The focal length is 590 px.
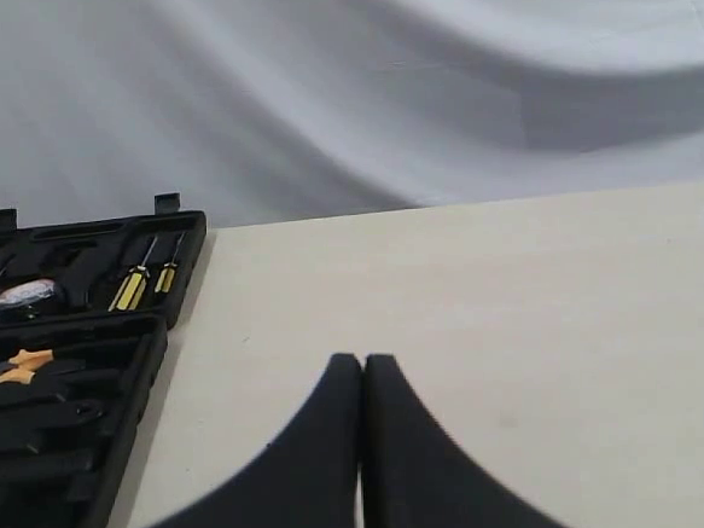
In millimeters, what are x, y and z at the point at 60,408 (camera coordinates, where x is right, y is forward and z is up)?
(-192, 399, -96)

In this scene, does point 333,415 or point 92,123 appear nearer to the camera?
point 333,415

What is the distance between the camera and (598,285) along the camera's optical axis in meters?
0.528

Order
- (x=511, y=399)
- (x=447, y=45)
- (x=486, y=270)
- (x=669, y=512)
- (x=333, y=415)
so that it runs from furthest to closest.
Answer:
(x=447, y=45) > (x=486, y=270) > (x=511, y=399) > (x=669, y=512) > (x=333, y=415)

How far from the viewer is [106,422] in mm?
389

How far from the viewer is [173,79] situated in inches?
34.79

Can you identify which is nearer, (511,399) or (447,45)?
(511,399)

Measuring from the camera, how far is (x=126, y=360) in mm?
459

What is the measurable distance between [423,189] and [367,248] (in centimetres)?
32.9

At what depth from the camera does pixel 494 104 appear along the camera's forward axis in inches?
33.45

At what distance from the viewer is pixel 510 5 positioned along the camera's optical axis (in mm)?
772

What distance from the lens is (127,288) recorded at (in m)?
0.541

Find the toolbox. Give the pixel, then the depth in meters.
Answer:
(144, 370), 0.432 meters

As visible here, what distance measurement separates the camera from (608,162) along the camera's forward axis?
869 millimetres

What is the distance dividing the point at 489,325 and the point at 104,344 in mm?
308

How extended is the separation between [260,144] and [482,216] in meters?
0.407

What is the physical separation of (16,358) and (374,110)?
0.589m

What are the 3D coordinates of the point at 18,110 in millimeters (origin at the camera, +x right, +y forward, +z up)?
(-521, 929, 240)
